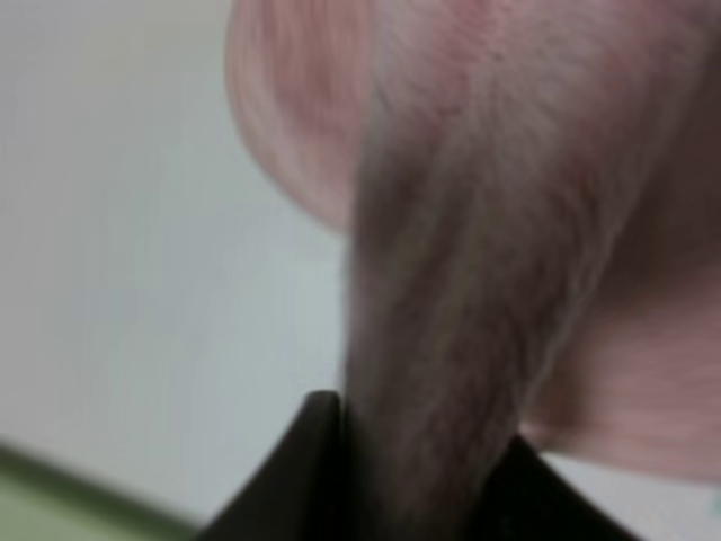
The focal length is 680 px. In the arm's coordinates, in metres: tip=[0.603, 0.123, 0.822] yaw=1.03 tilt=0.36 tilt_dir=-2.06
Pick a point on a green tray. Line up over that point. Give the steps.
Green tray: pixel (67, 496)
Spot straight below the gripper: (469, 287)
Gap right in the picture ≈ -0.159 m
Gap up in the picture ≈ -0.118 m
Picture right, in the arm's axes = (cos(yaw), sin(yaw)) = (cos(1.03), sin(1.03)) = (0.515, 0.857)
Picture up, in the arm's axes = (-sin(yaw), cos(yaw)) = (-0.857, 0.515)
Move = gap right · picture right + gap up · picture up = -0.159 · (0.515, 0.857) + (-0.118) · (-0.857, 0.515) = (0.019, -0.197) m
Goal = tip + move = (0.603, 0.123) + (0.019, -0.197) = (0.622, -0.074) m
Length of the move = √(0.019² + (-0.197)²) = 0.198 m
Lined up before moving (within 0.02 m)? 0.198 ≥ 0.02, so no
